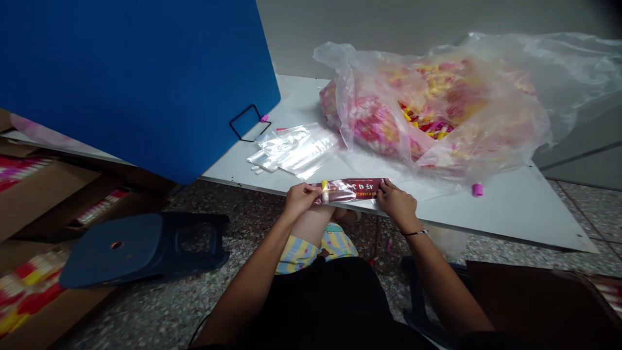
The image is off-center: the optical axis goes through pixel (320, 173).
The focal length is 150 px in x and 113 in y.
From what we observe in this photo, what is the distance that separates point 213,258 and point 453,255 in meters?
1.280

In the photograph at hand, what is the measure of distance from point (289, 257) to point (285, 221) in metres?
0.127

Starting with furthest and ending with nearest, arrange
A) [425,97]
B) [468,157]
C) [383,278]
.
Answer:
[383,278] > [425,97] > [468,157]

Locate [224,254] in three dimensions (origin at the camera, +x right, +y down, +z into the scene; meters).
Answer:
(-0.538, 0.598, 0.853)

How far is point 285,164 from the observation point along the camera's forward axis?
433 millimetres

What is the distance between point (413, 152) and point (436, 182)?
0.414 feet

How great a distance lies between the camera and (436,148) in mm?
424

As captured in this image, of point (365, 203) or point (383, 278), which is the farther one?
point (383, 278)

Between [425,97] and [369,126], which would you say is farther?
[425,97]

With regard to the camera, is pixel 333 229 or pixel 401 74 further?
pixel 401 74

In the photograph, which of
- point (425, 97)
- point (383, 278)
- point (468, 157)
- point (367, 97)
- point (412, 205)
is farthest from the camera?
point (383, 278)

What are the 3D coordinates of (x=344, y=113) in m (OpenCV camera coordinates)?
(0.068, -0.226, 0.430)

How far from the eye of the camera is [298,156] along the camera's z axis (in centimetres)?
45.9

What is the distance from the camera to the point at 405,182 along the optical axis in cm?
43.1

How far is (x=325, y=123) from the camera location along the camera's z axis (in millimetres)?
582

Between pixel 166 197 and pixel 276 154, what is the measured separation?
3.874 feet

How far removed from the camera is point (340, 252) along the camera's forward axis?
37.5cm

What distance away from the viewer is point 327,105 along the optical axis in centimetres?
56.0

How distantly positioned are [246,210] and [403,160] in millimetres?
1009

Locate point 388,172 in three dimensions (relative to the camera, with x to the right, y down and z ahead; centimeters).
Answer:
(19.8, -0.6, 44.6)

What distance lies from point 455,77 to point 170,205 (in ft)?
5.666

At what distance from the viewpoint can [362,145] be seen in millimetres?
489

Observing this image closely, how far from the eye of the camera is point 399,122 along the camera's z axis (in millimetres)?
408
